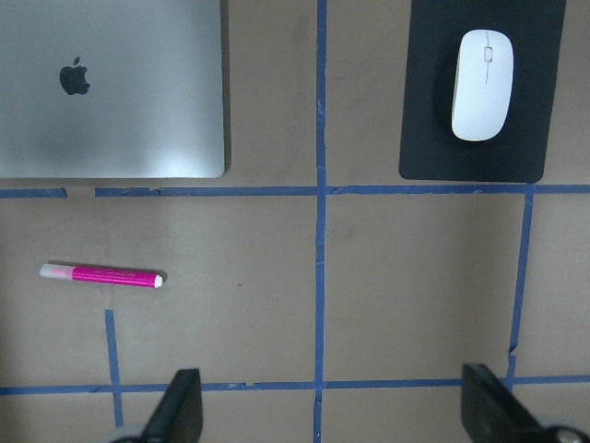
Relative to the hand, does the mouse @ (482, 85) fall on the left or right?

Right.

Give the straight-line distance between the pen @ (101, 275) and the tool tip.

399 millimeters.

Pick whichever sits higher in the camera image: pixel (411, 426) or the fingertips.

The fingertips.

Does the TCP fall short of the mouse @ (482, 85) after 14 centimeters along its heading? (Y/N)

Y.

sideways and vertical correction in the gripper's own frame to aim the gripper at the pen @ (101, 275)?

233 millimeters to the left; 39 millimeters down.

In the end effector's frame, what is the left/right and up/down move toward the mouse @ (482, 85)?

180 millimeters to the right; 166 millimeters up.

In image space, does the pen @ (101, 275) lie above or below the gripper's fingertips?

Above.

